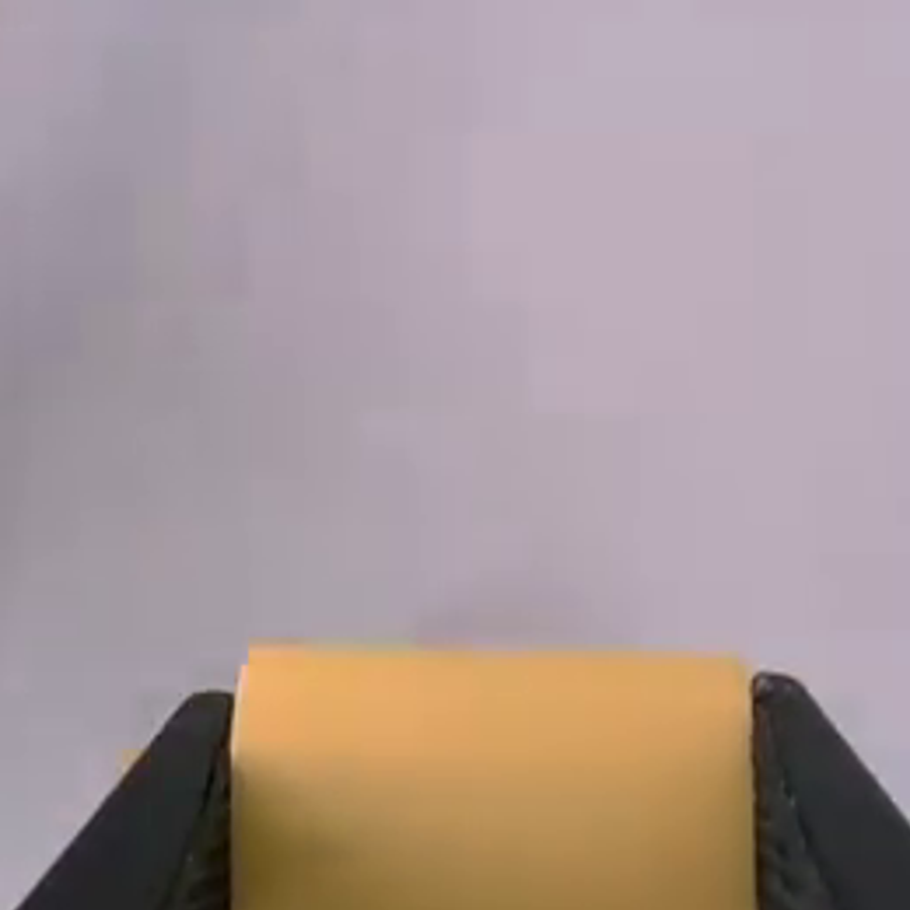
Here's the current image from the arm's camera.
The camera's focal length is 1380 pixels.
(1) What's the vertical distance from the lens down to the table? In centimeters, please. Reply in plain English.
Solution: The camera is at 26.9 cm.
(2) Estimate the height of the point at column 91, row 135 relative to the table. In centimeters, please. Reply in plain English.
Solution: Its height is 0.0 cm.
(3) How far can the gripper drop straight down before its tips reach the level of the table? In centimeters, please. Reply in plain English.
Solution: The drop is 18.3 cm.
